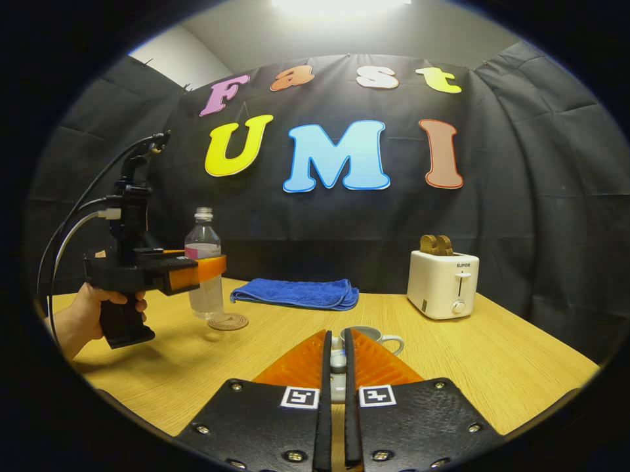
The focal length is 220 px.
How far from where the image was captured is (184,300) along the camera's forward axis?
26.8 centimetres

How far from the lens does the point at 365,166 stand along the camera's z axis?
336 mm

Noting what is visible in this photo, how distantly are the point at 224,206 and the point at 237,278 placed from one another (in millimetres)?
171

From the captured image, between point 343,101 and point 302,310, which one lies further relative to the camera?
point 343,101

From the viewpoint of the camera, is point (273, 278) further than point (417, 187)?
Yes

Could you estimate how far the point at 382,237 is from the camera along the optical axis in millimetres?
326

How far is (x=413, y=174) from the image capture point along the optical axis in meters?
0.317

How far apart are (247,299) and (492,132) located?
0.596 meters

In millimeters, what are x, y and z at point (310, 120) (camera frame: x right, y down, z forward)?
(-15, -276, 381)

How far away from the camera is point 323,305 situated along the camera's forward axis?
267mm

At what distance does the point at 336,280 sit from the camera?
0.348 m

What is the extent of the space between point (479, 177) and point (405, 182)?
5.99 inches

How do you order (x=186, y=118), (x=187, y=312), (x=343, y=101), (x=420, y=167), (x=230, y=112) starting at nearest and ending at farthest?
1. (x=187, y=312)
2. (x=420, y=167)
3. (x=343, y=101)
4. (x=230, y=112)
5. (x=186, y=118)

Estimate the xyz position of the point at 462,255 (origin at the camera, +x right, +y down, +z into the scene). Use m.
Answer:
(0.186, 0.028, 0.217)

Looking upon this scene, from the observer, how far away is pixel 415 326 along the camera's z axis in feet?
0.652

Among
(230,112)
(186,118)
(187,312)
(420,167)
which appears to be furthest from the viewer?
(186,118)

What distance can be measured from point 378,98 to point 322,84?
160 mm

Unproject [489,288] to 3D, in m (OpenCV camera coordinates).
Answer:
(0.303, 0.103, 0.262)

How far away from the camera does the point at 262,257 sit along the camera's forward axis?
1.254 feet

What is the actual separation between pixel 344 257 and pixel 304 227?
0.088m

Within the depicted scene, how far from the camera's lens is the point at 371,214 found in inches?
13.03

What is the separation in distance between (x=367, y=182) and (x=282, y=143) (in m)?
0.198

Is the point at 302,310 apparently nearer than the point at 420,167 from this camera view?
Yes
